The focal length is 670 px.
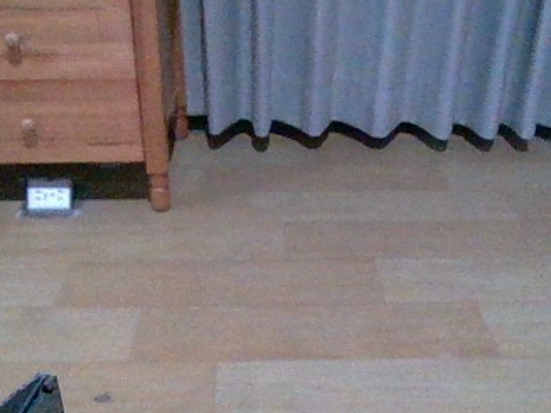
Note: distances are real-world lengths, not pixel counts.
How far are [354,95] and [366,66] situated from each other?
67 millimetres

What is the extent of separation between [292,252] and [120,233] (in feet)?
1.040

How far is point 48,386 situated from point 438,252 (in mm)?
1126

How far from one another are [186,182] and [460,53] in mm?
629

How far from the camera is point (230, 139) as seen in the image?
5.289 feet

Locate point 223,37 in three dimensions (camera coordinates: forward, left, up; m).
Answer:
(1.382, 0.105, 0.339)

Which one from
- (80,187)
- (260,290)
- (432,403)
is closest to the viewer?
(432,403)

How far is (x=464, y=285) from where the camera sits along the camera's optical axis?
42.60 inches

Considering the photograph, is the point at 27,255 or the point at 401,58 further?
the point at 401,58

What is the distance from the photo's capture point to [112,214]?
1.278 meters

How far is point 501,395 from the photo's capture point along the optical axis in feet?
2.816

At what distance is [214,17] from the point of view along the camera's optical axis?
1357mm

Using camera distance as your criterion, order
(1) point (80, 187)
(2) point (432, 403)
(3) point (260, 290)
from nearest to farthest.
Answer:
(2) point (432, 403), (3) point (260, 290), (1) point (80, 187)

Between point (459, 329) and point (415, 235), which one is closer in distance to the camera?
point (459, 329)

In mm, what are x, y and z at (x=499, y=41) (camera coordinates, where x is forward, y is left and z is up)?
(1387, -457, 335)

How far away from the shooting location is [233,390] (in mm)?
862

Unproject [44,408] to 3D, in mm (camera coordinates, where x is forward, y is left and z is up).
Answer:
(93, 33, -29)

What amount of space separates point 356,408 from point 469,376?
6.70 inches

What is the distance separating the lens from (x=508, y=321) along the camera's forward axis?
0.996 metres

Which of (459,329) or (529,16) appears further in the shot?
(529,16)

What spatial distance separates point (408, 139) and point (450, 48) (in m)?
0.275

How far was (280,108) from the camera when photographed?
1471 millimetres

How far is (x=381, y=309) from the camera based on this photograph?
1.023m
